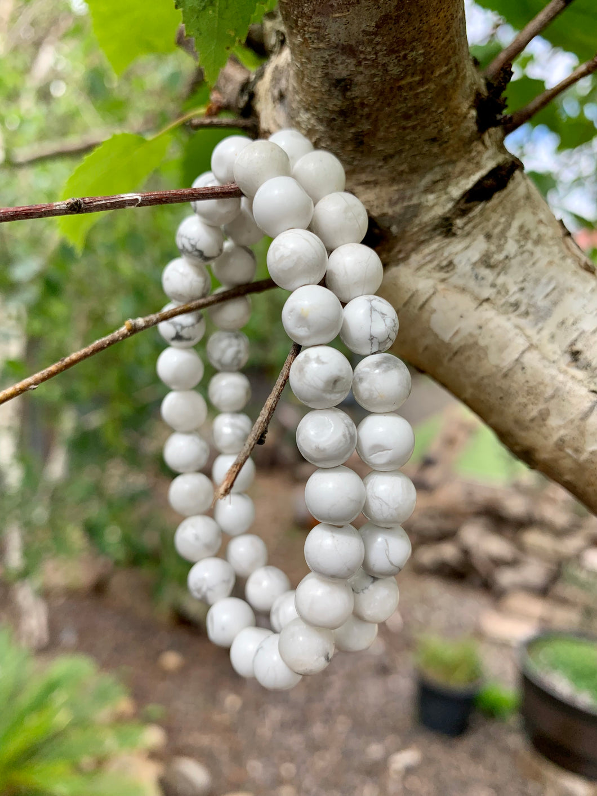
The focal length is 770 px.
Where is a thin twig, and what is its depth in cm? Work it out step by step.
Location: (258, 426)
Opposite edges: (212, 507), (299, 346)
Size in the image = sqrt((299 - 212)^2 + (507 - 346)^2) = 183 px
Physical size ≈ 2.6 cm
Distance from the camera = focal length * physical size / size in the image = 770 * 2.6 / 183 = 10.9 cm
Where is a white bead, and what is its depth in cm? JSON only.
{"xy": [321, 377], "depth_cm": 10.6}
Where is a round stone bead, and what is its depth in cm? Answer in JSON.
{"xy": [296, 258], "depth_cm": 10.8}
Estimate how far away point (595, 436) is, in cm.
11.5
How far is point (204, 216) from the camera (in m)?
0.124
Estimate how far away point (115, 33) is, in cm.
13.8
